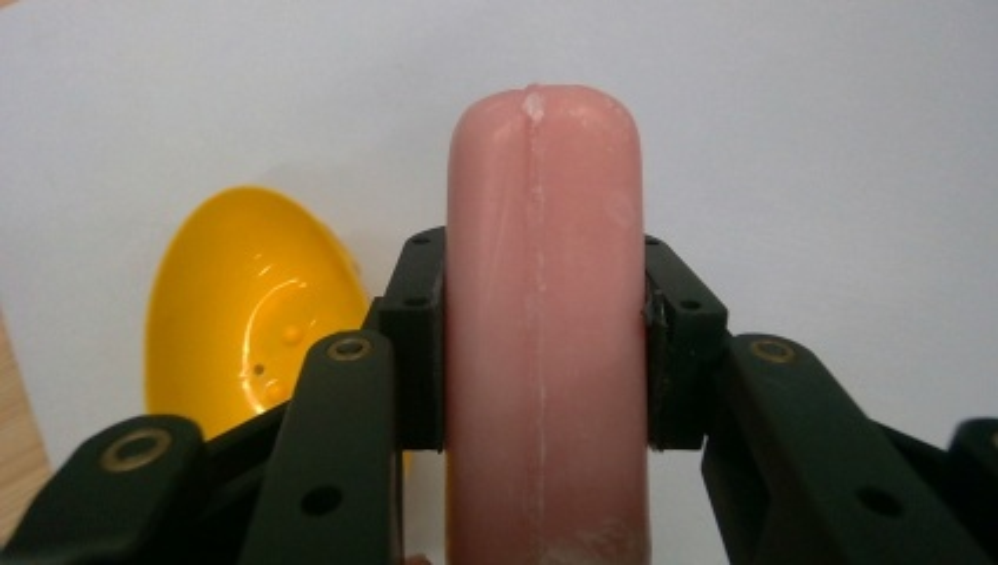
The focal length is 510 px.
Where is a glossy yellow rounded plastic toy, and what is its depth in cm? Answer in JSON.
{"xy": [257, 290], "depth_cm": 18.6}
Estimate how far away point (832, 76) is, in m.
0.243
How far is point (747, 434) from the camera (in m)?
0.065
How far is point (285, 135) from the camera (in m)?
0.238
